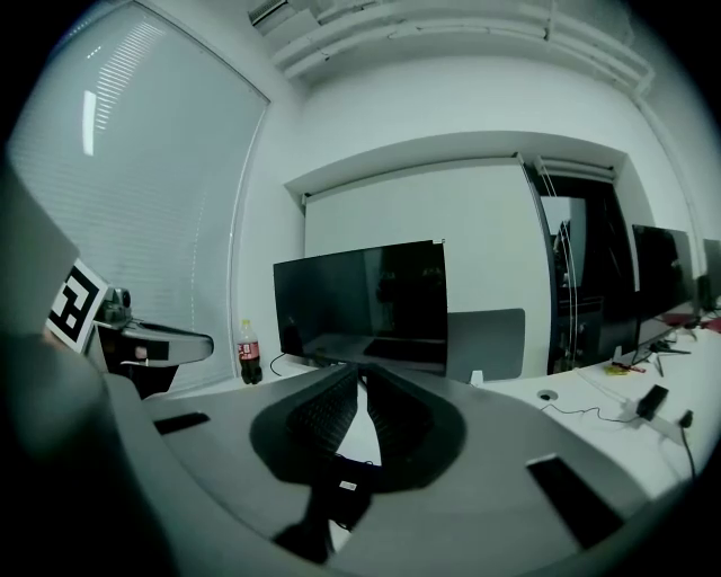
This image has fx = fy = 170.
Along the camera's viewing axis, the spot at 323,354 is 56 centimeters out.
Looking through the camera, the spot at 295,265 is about 60 centimeters away.
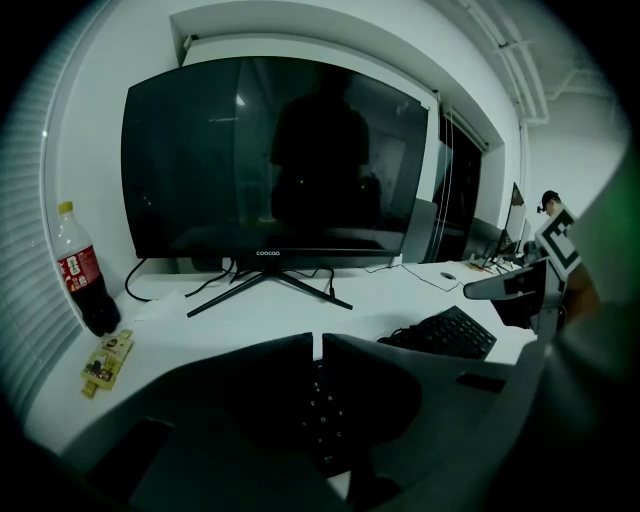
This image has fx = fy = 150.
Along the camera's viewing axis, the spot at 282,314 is 28 centimeters out.
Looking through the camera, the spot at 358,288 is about 38 centimeters away.
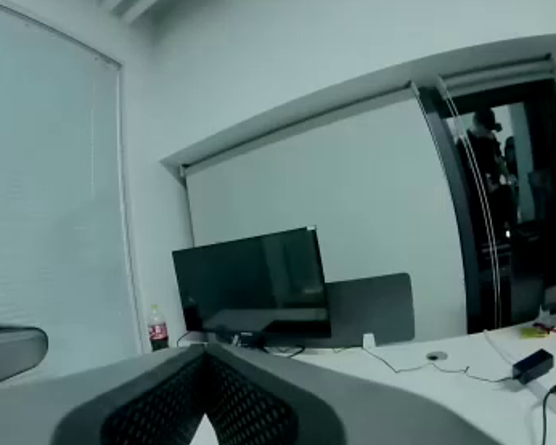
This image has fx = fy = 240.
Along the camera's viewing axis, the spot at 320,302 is 78 centimeters out.
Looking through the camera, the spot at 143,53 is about 138 centimeters away.
